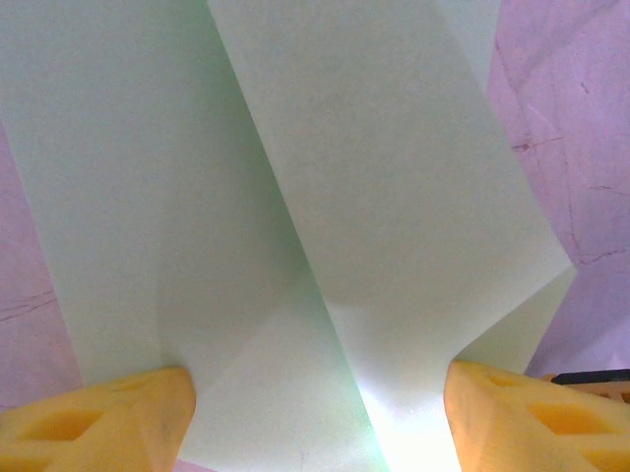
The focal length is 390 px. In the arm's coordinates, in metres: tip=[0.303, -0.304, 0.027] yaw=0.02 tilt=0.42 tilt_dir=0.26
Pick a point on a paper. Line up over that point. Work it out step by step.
Paper: at (295, 197)
Where the gripper would land: (303, 368)
Offset right in the image ≈ -0.001 m
Offset up in the image ≈ 0.045 m
Image right, in the arm's axes = (cos(yaw), sin(yaw)) = (cos(0.02), sin(0.02)) = (1.000, 0.020)
Image up, in the arm's axes = (-sin(yaw), cos(yaw)) = (-0.020, 1.000)
Move = offset right × image right + offset up × image up = -0.001 × (1.000, 0.020) + 0.045 × (-0.020, 1.000) = (-0.002, 0.045) m
Target = tip + move = (0.303, -0.304) + (-0.002, 0.045) = (0.301, -0.259) m
Distance to move = √((-0.002)² + 0.045²) = 0.045 m
Lined up before moving (within 0.02 m)? 0.045 ≥ 0.02, so no
